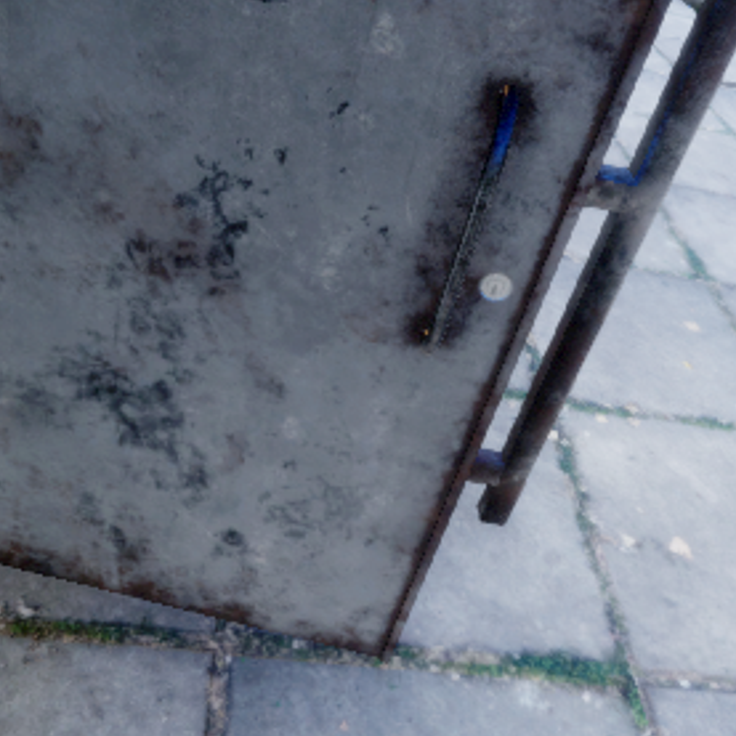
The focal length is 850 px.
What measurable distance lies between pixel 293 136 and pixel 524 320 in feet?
1.46

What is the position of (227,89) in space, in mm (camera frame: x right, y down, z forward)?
(-193, -386, 1141)

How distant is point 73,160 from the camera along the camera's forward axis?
1241 mm

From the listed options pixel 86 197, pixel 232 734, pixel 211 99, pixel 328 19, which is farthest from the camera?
pixel 232 734

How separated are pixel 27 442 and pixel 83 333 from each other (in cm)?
31

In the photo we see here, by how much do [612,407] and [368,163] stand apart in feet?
6.56

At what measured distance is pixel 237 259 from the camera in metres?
1.31

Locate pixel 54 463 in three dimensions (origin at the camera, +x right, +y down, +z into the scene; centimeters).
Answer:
(-60, 18, 165)

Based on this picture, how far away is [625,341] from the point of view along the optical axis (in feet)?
10.8

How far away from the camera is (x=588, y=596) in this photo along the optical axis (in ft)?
7.53

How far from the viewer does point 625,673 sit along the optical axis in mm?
2139

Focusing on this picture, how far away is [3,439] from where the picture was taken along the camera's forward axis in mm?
1628

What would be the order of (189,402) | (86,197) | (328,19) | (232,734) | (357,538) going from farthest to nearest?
(232,734) > (357,538) > (189,402) > (86,197) > (328,19)

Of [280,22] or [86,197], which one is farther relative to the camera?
[86,197]

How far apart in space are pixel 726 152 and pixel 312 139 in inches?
188

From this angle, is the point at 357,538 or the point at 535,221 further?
the point at 357,538

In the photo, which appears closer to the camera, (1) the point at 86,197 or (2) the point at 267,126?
(2) the point at 267,126

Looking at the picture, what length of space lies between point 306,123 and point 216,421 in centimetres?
60

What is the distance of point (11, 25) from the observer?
1.12 metres

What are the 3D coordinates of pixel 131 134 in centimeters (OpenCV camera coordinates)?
(-34, -34, 120)

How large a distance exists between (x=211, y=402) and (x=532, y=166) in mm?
698

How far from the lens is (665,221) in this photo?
422 cm

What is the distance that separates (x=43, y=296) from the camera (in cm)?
140
